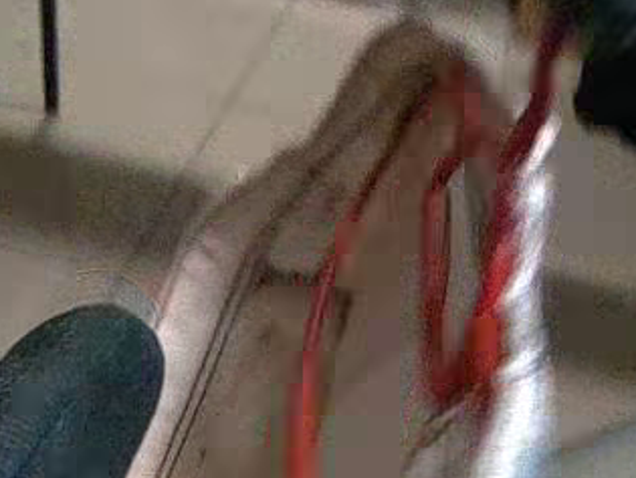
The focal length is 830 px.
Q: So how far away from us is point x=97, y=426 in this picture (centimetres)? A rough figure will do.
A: Approximately 8 centimetres.
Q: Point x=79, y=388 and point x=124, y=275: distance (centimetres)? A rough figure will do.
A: Roughly 106 centimetres in a straight line.
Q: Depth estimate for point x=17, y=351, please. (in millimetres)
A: I'd say 85 millimetres.
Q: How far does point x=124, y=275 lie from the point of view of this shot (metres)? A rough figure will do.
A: It's 1.11 metres away.
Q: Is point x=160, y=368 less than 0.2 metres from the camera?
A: Yep.
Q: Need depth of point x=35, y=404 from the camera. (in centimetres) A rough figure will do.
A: Somewhere near 7 centimetres.
